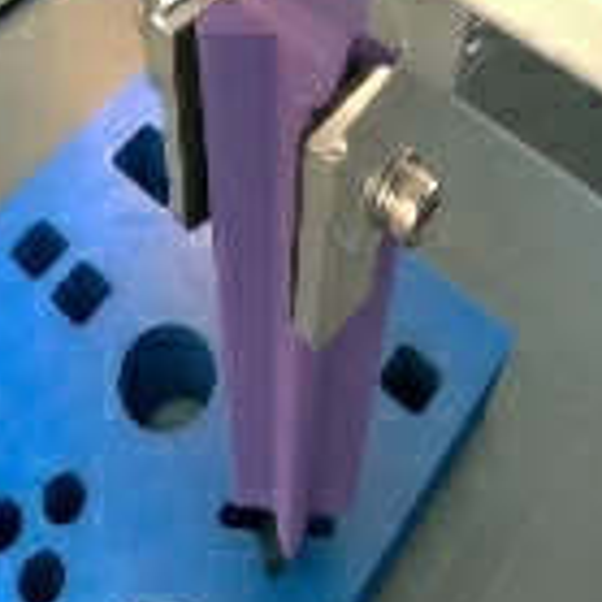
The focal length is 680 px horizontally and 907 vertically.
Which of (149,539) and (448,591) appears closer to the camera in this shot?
(149,539)

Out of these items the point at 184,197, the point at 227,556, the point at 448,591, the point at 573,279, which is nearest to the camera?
the point at 184,197

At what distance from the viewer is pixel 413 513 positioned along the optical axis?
280mm

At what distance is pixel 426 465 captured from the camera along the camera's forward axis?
0.273 meters

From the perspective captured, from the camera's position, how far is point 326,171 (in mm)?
113

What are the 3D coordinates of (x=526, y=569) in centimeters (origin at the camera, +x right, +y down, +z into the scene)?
(10.0, 9.0, 30.4)

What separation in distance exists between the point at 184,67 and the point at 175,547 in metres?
0.160

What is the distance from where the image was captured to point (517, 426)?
1.107 feet

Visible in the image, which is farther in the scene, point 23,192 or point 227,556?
point 23,192

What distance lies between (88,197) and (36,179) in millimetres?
30

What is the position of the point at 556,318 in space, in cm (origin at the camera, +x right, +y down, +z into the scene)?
(13.2, 0.8, 36.8)

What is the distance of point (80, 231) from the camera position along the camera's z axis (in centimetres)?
32.4

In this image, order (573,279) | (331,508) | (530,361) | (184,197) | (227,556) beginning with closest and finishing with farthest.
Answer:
(184,197) < (331,508) < (227,556) < (530,361) < (573,279)

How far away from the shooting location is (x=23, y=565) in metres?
0.247

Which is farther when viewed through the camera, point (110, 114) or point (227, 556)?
point (110, 114)

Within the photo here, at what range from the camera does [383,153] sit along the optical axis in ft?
0.383

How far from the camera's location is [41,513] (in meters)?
0.257

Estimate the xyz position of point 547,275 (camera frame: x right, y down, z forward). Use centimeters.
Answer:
(13.2, -1.0, 38.1)

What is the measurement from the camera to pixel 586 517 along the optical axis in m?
0.317

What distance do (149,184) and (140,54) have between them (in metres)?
0.113

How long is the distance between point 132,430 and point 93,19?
0.286 m

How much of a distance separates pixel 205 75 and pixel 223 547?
160mm

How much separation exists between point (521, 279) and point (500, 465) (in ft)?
0.289
